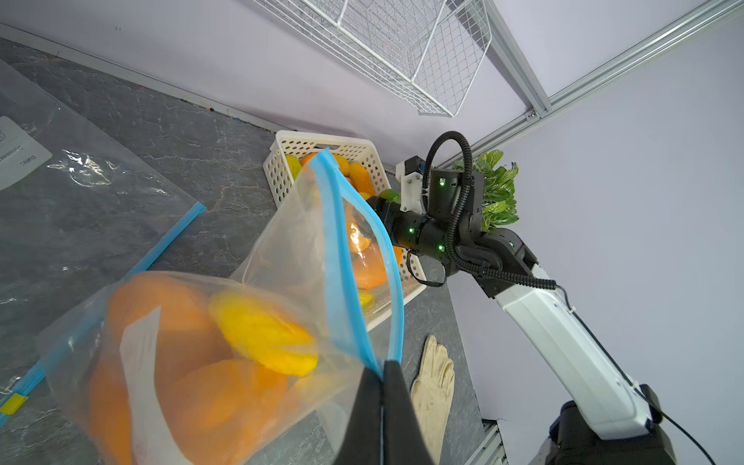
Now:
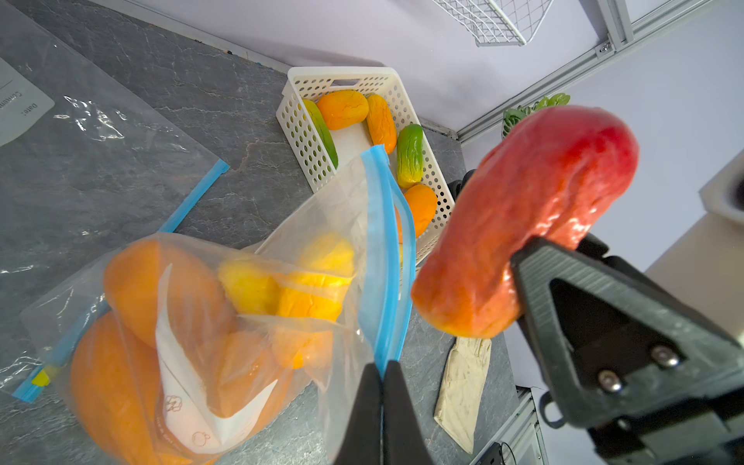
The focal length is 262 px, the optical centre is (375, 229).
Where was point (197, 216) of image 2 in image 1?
[170, 251]
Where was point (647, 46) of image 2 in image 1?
[563, 114]
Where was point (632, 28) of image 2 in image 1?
[549, 101]
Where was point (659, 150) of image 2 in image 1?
[580, 196]
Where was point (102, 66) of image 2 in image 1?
[95, 122]
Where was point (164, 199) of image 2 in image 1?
[140, 237]
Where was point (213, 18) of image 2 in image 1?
[199, 82]
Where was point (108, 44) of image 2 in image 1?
[102, 103]
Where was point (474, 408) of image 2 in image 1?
[437, 441]
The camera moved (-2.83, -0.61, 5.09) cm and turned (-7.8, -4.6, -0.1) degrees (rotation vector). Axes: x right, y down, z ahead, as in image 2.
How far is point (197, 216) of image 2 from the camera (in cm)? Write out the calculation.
Same point in image 1: (170, 251)
Lens distortion: small
With the camera's turn undone = (170, 251) rotated by (7.8, 4.6, 0.1) degrees = (202, 215)
Shift in x = 202 - 197 = 5 px, too small to triangulate
Estimated depth ≈ 31.6 cm
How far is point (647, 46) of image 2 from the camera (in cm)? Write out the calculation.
Same point in image 1: (563, 114)
Lens distortion: small, but non-square pixels can throw off triangulation
Estimated depth ≈ 54.8 cm
